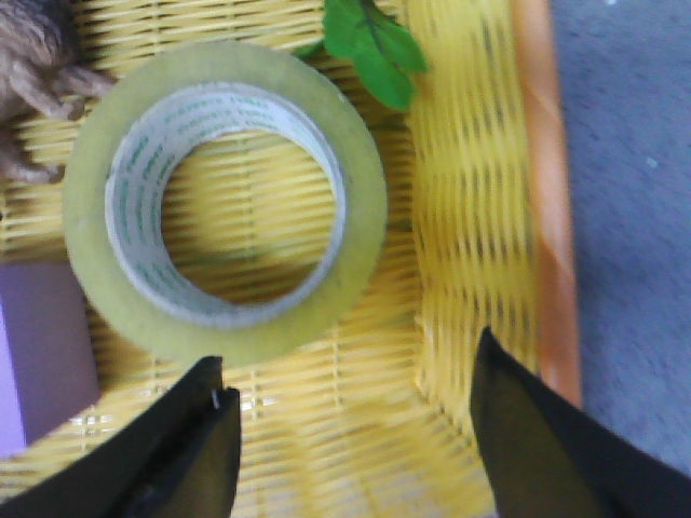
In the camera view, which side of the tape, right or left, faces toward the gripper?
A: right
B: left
A
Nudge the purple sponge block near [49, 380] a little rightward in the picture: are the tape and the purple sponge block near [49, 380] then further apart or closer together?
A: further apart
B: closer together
B
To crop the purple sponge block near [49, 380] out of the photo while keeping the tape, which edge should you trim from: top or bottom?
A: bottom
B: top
A
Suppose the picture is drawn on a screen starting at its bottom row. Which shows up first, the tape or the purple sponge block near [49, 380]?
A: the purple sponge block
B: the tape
A
